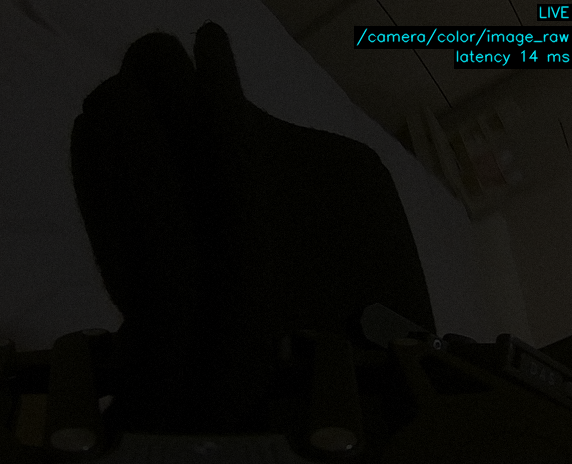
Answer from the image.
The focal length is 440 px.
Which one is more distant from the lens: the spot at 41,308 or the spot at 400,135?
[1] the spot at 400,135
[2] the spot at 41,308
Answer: 1
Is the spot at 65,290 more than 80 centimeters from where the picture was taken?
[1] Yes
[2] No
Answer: 2
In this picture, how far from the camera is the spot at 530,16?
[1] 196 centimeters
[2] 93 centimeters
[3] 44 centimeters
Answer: 1
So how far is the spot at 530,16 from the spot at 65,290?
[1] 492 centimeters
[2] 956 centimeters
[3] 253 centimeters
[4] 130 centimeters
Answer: 3
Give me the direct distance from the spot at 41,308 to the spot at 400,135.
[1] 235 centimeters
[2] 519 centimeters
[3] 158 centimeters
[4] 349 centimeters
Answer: 1
